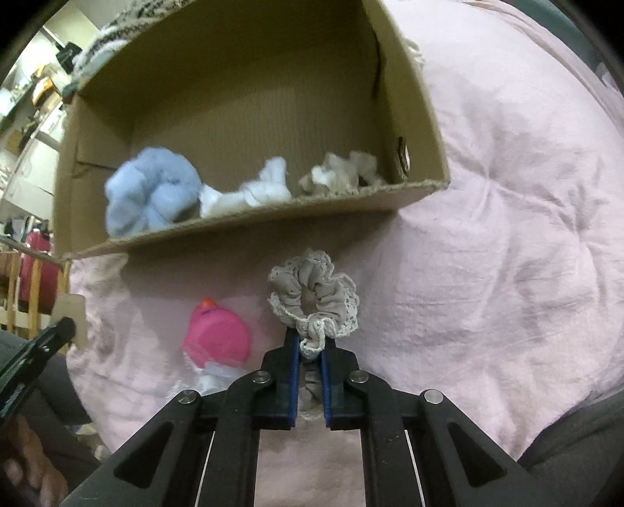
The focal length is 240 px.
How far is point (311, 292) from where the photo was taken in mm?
123

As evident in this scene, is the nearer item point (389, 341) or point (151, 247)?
point (389, 341)

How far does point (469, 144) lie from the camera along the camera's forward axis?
0.513 feet

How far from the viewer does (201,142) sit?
0.604 feet

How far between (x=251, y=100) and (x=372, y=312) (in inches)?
7.93

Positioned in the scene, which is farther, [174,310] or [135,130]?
[135,130]

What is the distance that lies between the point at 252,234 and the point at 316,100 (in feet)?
0.410

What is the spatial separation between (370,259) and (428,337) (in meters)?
0.059

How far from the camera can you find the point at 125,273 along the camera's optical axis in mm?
191

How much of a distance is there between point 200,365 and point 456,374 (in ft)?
0.509

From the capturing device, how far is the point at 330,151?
0.166 meters

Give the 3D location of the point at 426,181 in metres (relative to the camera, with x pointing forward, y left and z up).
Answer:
(0.070, -0.039, 0.030)

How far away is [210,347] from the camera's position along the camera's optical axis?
0.427 feet

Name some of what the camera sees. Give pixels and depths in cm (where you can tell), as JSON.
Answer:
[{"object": "pink toy", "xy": [217, 337], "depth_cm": 13.3}, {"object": "pink bedding", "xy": [507, 254], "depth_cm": 12.1}, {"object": "cardboard box", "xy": [250, 218]}, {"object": "grey lace-trimmed scrunchie", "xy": [314, 298]}, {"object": "blue plush", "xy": [152, 191], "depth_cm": 16.2}]

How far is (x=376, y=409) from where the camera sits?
0.203 feet

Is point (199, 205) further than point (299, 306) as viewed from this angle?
Yes

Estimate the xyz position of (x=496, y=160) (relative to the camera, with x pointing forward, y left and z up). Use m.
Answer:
(0.148, -0.165, 0.097)

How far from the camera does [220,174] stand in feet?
0.600
